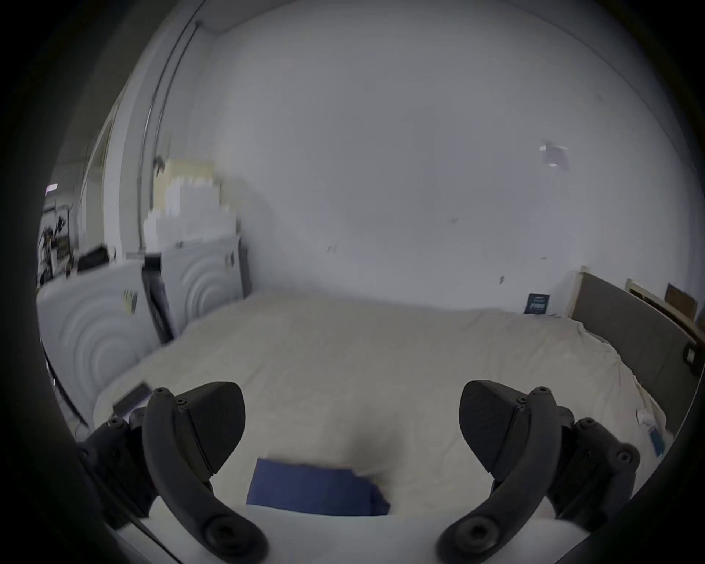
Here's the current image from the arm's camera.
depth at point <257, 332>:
759mm.
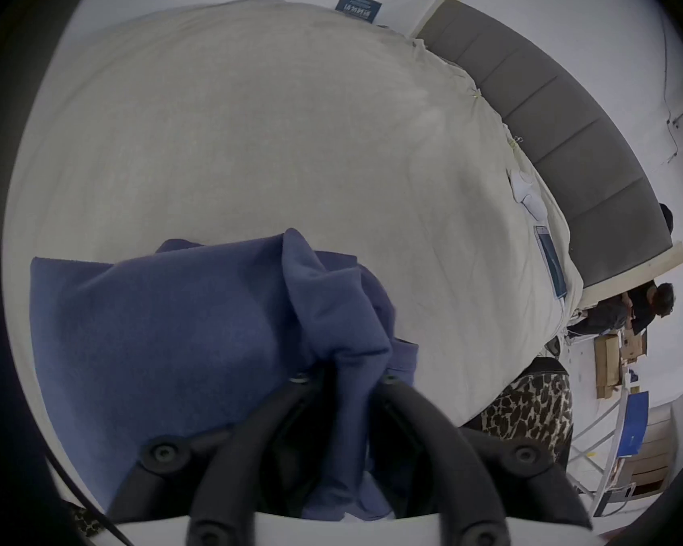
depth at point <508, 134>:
394mm.
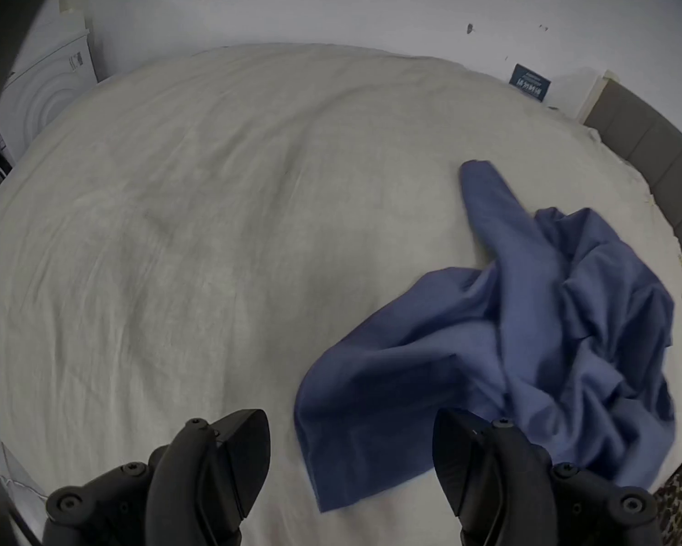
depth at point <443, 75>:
494mm.
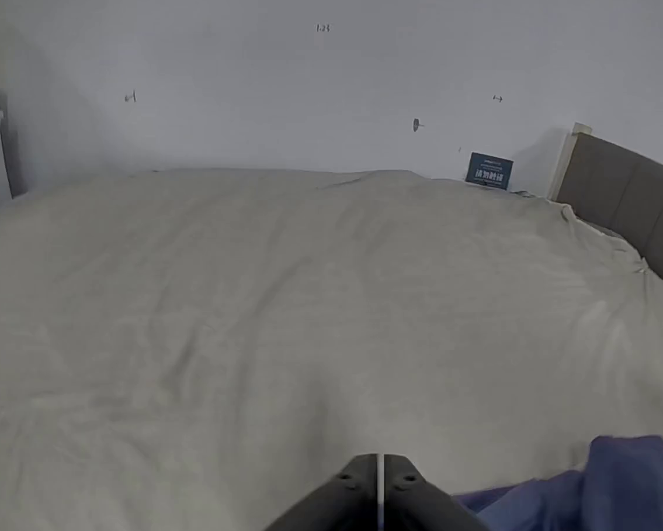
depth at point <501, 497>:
209mm.
